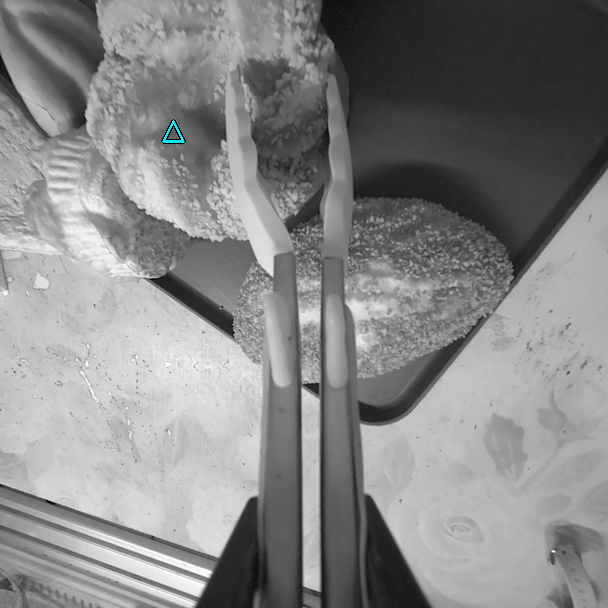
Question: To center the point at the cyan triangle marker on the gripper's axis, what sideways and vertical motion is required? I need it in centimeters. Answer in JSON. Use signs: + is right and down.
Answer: {"right_cm": -5.1, "down_cm": -8.8}

